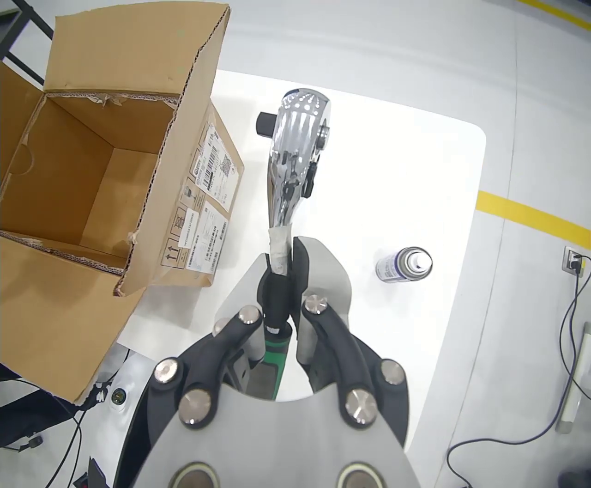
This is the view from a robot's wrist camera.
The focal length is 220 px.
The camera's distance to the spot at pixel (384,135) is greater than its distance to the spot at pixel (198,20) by 0.155 m.
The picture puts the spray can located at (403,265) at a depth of 0.281 m.
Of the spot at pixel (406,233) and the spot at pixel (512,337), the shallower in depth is the spot at pixel (406,233).
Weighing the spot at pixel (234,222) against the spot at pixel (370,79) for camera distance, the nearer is the spot at pixel (234,222).
